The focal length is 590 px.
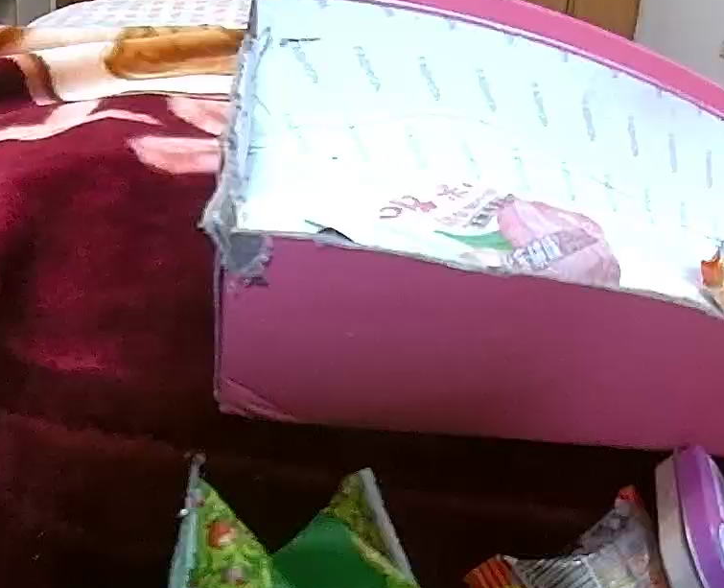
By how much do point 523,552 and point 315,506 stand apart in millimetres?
51

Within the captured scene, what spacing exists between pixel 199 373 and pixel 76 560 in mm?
53

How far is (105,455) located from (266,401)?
37mm

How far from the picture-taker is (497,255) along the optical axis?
0.439 feet

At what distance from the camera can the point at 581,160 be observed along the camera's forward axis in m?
0.278

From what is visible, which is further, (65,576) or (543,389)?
(543,389)

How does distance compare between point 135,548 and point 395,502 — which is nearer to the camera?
point 135,548

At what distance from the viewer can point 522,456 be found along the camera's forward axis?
0.467ft

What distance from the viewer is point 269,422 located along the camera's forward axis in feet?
0.424

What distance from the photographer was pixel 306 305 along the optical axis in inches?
4.32

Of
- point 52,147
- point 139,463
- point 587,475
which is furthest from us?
point 52,147

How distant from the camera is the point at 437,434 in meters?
0.138

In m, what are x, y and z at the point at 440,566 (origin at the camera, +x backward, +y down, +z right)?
(-0.119, 0.059, 0.019)

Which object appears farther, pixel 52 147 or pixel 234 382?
pixel 52 147

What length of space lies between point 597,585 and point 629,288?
6.2 centimetres

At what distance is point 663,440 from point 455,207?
0.084 meters

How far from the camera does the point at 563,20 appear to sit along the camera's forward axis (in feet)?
0.765

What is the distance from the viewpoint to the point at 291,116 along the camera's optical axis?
0.825 ft

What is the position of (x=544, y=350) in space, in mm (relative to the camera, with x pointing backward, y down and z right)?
(-120, 10, 39)

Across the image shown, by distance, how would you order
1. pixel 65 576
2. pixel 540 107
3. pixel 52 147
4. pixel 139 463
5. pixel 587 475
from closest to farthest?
pixel 65 576 < pixel 139 463 < pixel 587 475 < pixel 52 147 < pixel 540 107

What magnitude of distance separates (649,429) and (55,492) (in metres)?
0.146

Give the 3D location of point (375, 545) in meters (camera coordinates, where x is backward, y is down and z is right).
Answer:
(-0.098, 0.044, 0.003)

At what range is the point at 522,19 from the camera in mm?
233
